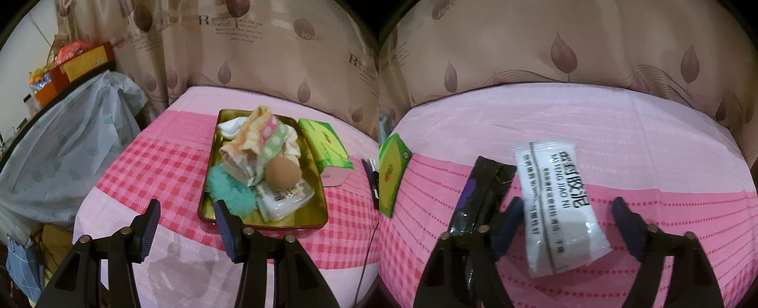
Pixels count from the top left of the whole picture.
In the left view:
Q: Is the teal puff @ (x=227, y=189) nearer than 94 millimetres to the camera or not?
A: No.
Q: Distance of the brown sponge ball @ (x=282, y=173) from the lens? No need to be exact. Don't use digits.
A: One hundred forty-one millimetres.
Q: checking depth order, the pink checked bedspread @ (x=154, y=171) or the folded towel @ (x=255, y=147) nearer the camera?
A: The folded towel.
